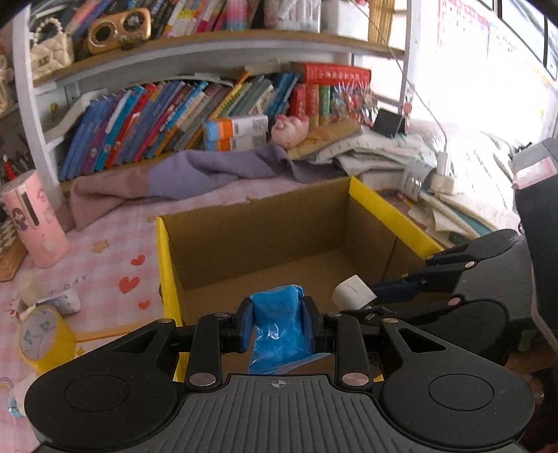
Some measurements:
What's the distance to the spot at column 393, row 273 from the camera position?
Roughly 11 inches
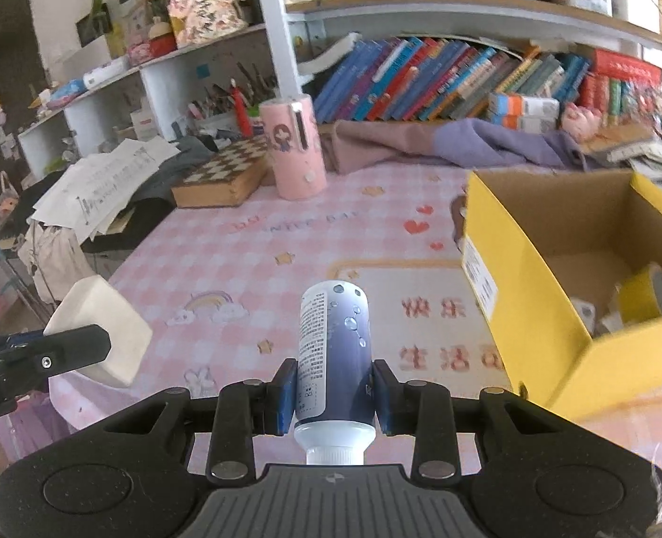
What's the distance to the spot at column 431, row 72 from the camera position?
Roughly 26 inches
